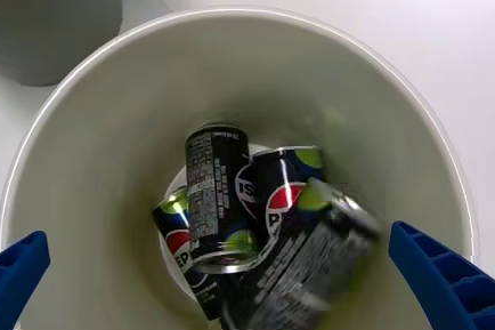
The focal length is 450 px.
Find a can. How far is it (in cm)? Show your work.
Location: (317, 250)
Edge pixels: (268, 256), (331, 300)
Size in the image = √((331 - 268)² + (300 - 256)²) = 77 px
Actual size ≈ 4.2 cm
Depth = focal length × actual size / size in the image = 450 × 4.2 / 77 = 24.5 cm
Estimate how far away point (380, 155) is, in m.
0.249
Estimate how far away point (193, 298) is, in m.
0.377
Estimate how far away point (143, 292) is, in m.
0.319
